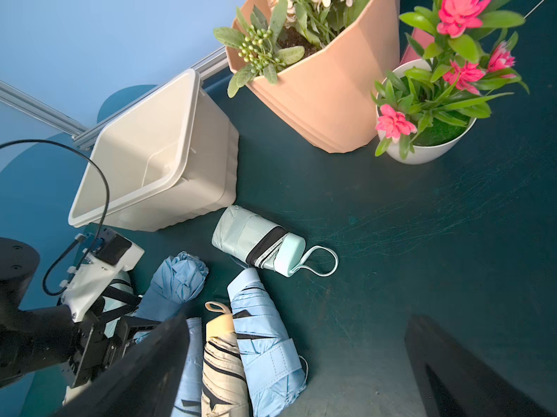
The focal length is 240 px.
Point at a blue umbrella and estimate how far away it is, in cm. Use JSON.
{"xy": [273, 367], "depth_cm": 27.9}
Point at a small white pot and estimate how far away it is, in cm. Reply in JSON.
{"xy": [428, 154], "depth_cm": 26.0}
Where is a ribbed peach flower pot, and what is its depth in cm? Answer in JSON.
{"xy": [320, 95], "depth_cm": 24.7}
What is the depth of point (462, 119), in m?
0.223
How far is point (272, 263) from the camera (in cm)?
33.4
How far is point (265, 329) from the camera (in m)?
0.302
